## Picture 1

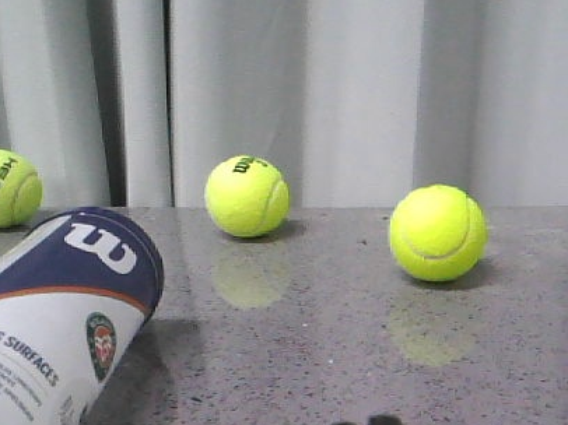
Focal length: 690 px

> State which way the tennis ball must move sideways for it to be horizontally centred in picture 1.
left
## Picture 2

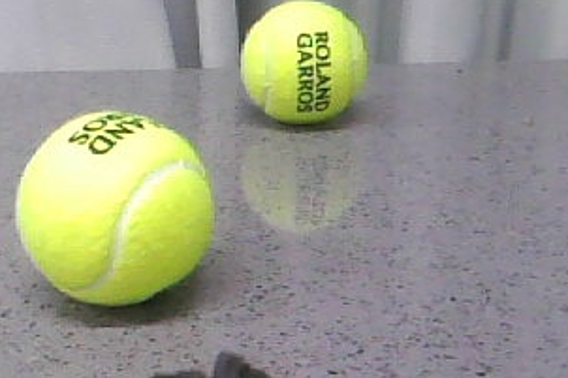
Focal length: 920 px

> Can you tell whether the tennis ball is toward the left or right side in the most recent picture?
left
